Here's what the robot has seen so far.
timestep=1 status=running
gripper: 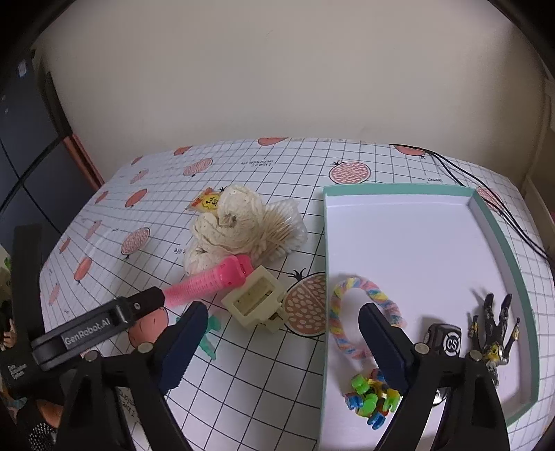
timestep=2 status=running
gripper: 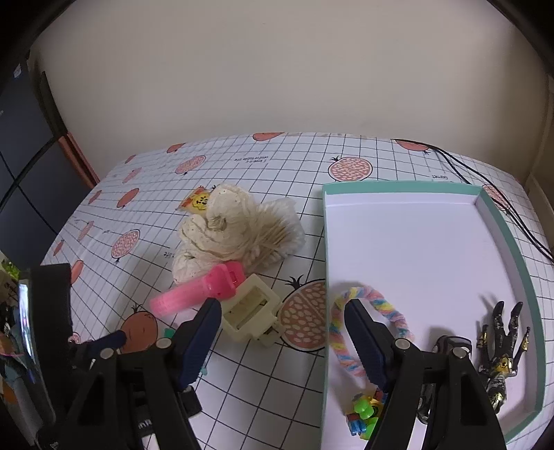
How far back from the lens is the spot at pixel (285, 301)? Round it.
Depth: 0.19 m.
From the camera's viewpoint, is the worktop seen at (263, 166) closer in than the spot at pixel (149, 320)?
no
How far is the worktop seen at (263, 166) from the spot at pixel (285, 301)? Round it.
Roughly 0.23 m in a straight line.
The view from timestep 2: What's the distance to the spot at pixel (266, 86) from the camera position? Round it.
Estimated at 0.36 m.
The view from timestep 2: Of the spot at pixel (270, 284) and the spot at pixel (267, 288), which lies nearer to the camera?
That's the spot at pixel (267, 288).
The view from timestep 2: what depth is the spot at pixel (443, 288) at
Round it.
0.15 m.
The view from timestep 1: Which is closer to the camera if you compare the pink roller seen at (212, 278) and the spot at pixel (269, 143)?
The pink roller seen at (212, 278), by the look of it.
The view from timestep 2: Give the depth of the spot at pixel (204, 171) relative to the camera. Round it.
0.37 m or so.
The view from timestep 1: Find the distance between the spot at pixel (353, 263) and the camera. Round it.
Its depth is about 0.21 m.
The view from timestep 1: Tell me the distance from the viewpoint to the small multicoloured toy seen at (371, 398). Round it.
The depth is 0.10 m.
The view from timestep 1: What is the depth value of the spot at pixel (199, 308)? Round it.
Around 0.10 m.
